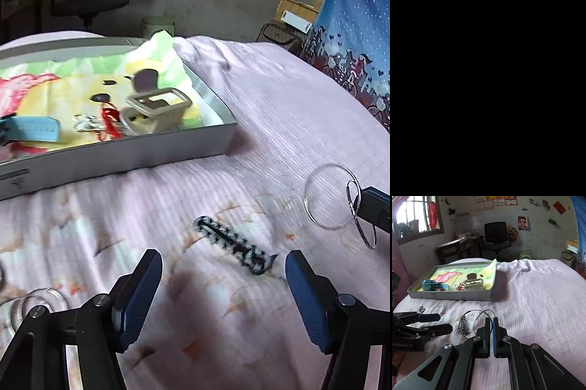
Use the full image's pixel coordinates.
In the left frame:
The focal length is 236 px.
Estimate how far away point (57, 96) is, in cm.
18.5
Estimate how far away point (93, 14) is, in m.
0.950
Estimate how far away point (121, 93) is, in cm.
22.5
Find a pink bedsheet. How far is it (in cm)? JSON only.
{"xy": [304, 111], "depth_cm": 34.6}
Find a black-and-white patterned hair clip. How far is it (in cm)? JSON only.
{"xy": [233, 246], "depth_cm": 15.0}
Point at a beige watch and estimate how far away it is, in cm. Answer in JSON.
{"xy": [155, 111], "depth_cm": 17.0}
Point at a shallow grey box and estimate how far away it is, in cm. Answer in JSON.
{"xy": [83, 160], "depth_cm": 13.0}
